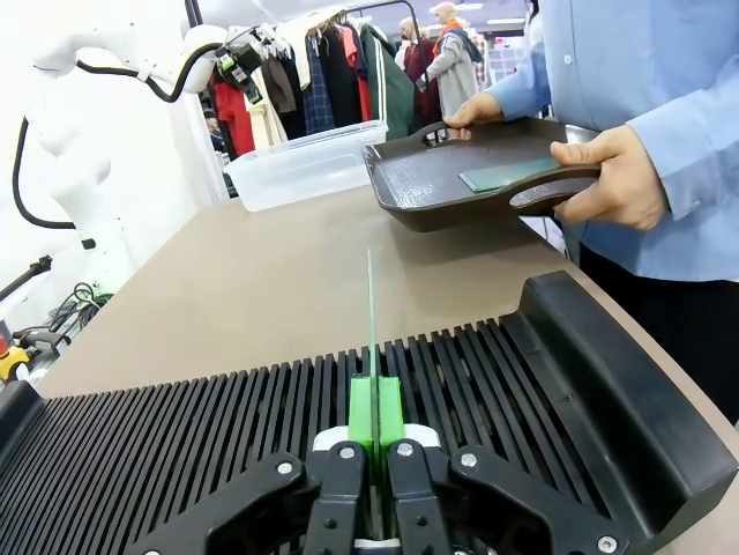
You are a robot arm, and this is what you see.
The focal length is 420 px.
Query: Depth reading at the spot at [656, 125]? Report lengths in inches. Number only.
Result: 10.3
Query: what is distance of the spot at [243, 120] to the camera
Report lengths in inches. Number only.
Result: 74.6
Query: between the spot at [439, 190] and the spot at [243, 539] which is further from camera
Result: spot at [439, 190]
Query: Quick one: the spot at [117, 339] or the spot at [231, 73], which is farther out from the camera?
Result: spot at [231, 73]
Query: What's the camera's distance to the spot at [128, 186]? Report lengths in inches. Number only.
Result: 70.9
